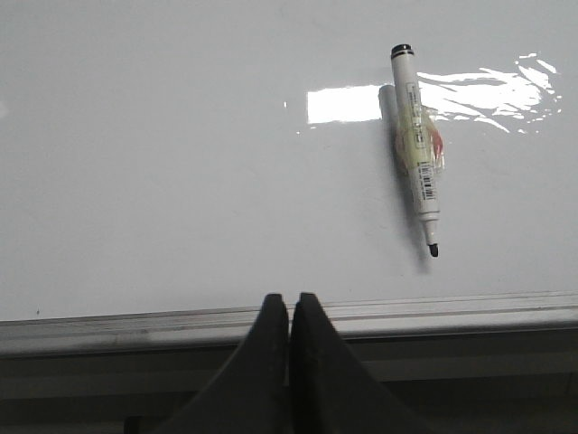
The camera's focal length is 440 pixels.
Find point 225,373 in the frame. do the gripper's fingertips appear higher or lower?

Higher.

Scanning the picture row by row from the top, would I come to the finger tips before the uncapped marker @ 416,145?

No.

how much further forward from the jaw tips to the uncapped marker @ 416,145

17.1 centimeters.

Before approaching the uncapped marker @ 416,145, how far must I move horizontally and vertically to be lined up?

Right: 8.1 centimeters / up: 0.6 centimeters.

